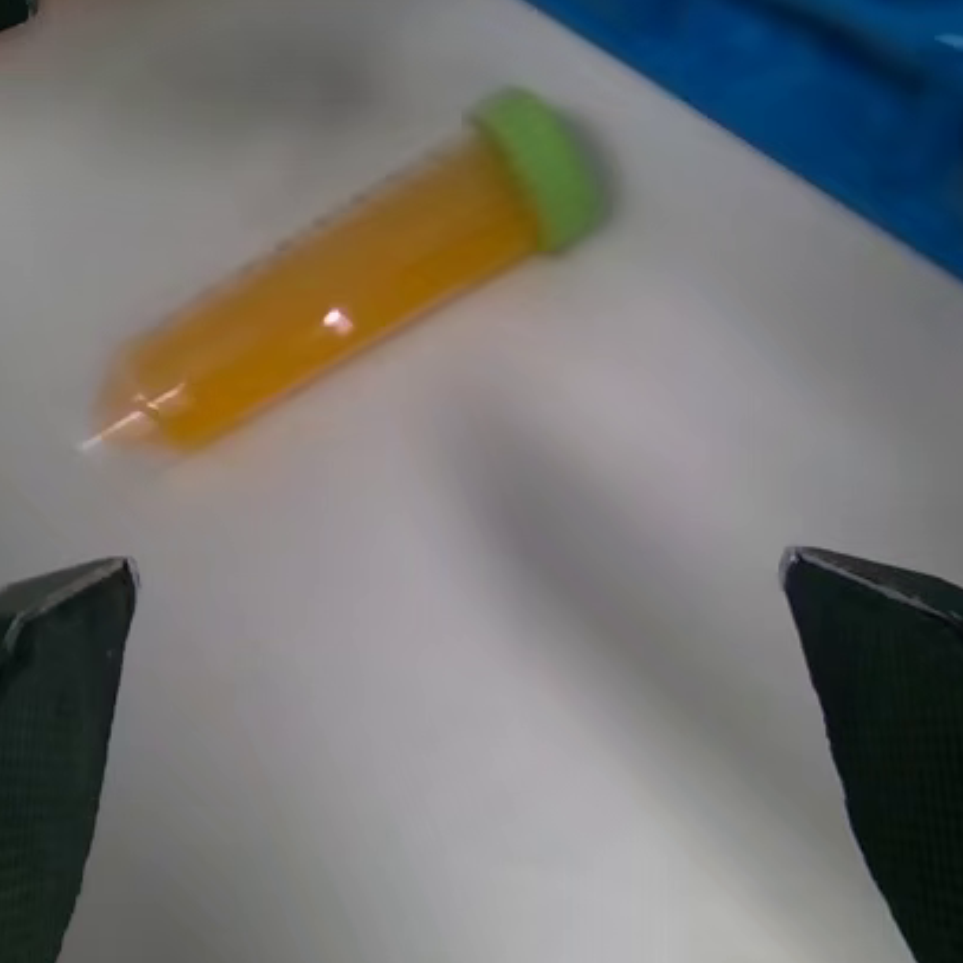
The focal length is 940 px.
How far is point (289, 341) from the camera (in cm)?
19.6
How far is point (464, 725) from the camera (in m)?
0.18
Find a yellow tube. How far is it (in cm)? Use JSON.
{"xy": [446, 225], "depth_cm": 19.5}
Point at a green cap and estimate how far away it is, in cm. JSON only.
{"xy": [552, 162], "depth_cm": 18.9}
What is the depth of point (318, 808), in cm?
17.7
